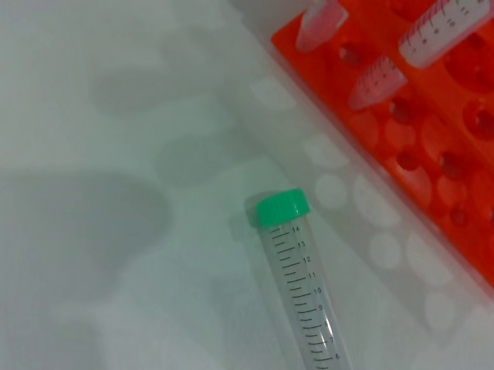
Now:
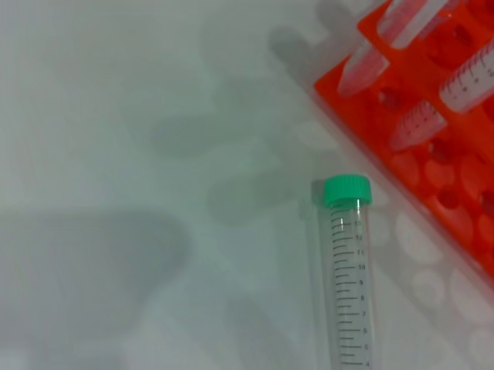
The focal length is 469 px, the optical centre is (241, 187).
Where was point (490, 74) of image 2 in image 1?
[450, 24]
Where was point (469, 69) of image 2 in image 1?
[429, 19]
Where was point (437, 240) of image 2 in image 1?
[395, 202]
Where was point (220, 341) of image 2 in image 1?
[168, 310]
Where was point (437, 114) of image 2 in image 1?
[396, 70]
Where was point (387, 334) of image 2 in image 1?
[342, 299]
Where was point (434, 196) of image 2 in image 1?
[393, 158]
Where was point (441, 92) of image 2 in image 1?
[400, 45]
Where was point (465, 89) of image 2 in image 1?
[424, 41]
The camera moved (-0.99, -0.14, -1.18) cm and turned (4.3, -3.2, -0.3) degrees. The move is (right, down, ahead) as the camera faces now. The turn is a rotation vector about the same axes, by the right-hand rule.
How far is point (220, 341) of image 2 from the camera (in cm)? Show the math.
Same point in image 1: (168, 310)
Lens distortion: small
Corrected for the turn = (168, 310) rotated by (-4.3, 3.2, 0.3) degrees = (193, 347)
Disparity in x = 193 − 220 = -27 px
Pixels from centre = 193 − 241 = -48 px
Depth = (focal length × move right − pixels from centre × move ahead) / disparity = (469 × (-0.99) − (-48) × (-1.18)) / (-27) = (-464.31 − 56.64) / (-27) = -520.95 / (-27) = 19.3 cm
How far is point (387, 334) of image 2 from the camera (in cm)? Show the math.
Same point in image 1: (342, 299)
Lens distortion: small
Corrected for the turn = (342, 299) rotated by (-4.3, 3.2, 0.3) degrees = (372, 339)
Disparity in x = 372 − 387 = -15 px
Pixels from centre = 372 − 241 = 131 px
Depth = (focal length × move right − pixels from centre × move ahead) / disparity = (469 × (-0.99) − 131 × (-1.18)) / (-15) = (-464.31 − (-154.58)) / (-15) = -309.73 / (-15) = 20.6 cm
